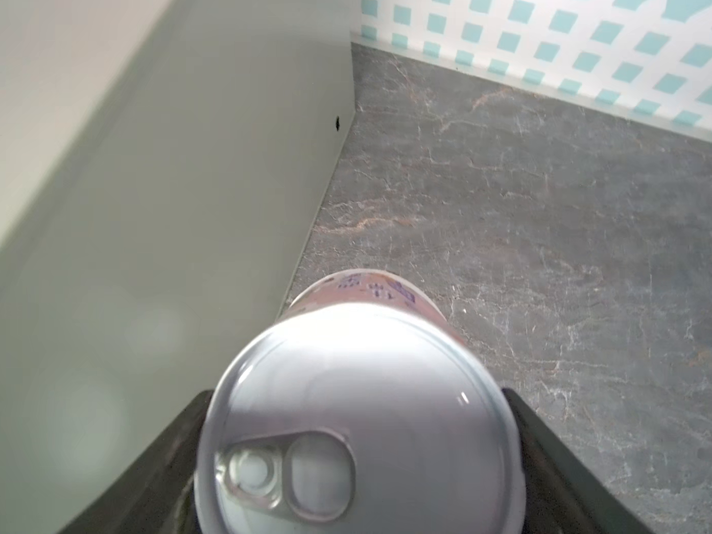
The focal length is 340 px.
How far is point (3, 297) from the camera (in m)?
0.12
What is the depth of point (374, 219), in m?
0.49
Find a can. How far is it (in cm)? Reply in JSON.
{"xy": [360, 436], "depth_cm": 8.0}
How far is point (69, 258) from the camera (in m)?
0.14
